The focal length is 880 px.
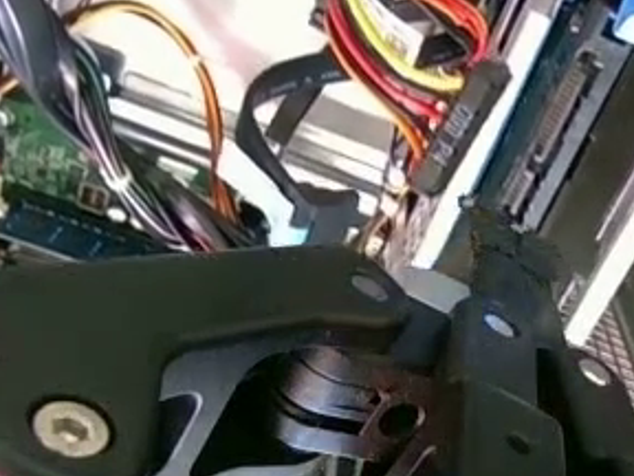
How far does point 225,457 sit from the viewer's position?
0.108 m

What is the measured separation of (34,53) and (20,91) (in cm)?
12.6

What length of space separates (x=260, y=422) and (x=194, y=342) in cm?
2.3

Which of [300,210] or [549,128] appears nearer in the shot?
[300,210]

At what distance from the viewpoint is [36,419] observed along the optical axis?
0.073 meters

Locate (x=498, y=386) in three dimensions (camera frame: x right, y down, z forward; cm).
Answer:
(2.3, 1.9, 10.7)

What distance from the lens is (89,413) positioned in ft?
0.248

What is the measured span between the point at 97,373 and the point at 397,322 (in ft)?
0.154

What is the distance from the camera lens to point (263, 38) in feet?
1.097

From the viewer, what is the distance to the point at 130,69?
1.119 ft

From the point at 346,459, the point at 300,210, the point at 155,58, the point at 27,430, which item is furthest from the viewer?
the point at 155,58

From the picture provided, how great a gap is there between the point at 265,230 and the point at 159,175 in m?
0.040

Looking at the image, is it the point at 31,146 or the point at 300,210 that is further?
the point at 31,146

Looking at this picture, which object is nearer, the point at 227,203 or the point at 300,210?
the point at 300,210

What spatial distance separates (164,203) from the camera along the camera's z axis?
28.7 cm

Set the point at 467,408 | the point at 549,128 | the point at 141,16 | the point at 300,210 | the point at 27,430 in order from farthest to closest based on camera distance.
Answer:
the point at 141,16
the point at 549,128
the point at 300,210
the point at 467,408
the point at 27,430

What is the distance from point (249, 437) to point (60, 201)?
262mm

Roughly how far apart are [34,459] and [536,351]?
7.8 cm

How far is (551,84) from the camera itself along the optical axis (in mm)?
183

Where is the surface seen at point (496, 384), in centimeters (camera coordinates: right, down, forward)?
(2.3, 1.8, 10.8)

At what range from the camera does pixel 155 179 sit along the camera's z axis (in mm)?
287

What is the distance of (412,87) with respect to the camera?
0.160 meters

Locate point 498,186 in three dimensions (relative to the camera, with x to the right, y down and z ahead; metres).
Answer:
(0.040, -0.011, 0.192)
